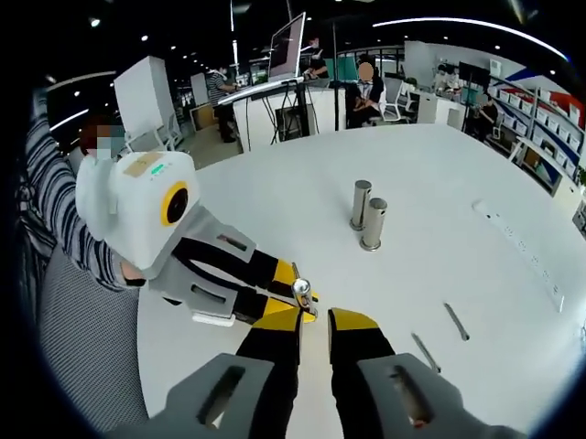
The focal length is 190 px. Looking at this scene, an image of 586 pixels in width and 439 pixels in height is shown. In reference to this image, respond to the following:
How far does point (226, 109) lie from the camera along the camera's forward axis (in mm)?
2939

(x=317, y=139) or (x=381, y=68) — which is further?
(x=381, y=68)

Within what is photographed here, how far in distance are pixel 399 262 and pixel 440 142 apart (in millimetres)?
554

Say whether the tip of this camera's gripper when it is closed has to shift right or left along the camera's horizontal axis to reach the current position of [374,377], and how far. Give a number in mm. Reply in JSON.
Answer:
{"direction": "right", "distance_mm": 17}

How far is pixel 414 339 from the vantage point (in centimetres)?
13.9

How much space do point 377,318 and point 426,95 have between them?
3.575 meters

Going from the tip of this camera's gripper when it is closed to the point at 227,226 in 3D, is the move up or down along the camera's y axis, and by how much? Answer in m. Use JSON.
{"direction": "up", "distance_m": 0.060}

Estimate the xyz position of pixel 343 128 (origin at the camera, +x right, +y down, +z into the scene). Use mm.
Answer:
(439, -1092, 1988)

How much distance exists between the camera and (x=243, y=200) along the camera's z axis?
0.325m

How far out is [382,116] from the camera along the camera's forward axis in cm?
195.6

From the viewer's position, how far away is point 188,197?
0.105m

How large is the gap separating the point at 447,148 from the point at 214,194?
661 millimetres

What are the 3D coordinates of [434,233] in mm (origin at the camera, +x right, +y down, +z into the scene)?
(182, 13, 230)

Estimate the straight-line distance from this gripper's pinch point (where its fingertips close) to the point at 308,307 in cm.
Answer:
1.9

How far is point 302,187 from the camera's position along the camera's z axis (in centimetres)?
33.6

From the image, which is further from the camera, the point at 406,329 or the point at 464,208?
the point at 464,208

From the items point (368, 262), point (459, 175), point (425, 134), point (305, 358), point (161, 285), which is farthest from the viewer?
point (425, 134)

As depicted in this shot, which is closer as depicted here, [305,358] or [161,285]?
[161,285]

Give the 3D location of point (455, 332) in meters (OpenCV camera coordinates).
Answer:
(0.155, 0.112, 0.130)

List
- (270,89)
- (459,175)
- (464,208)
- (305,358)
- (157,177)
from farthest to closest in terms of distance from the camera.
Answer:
(270,89) → (459,175) → (464,208) → (305,358) → (157,177)

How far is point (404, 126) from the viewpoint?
0.602 m

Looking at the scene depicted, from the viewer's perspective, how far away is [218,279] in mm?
130

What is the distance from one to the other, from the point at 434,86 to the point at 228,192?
483.0cm

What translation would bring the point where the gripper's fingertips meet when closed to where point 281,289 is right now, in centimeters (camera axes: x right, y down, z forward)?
(-2.3, -0.8, 2.7)

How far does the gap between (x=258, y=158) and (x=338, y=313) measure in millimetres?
433

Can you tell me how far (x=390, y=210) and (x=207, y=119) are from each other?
16.873 ft

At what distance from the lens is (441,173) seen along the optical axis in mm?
344
